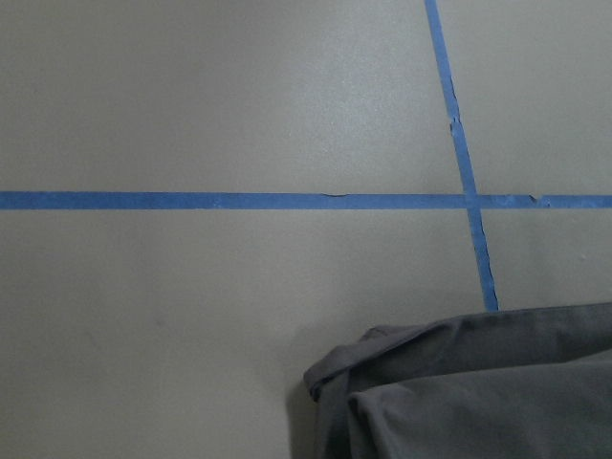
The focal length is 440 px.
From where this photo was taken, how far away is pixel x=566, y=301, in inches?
Roughly 12 inches from the viewpoint.

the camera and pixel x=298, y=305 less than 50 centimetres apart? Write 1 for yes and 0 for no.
1

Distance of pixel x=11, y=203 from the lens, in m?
Its depth is about 0.23 metres.

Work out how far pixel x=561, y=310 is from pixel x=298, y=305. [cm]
approx 18 centimetres

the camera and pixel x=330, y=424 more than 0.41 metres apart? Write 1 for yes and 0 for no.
0

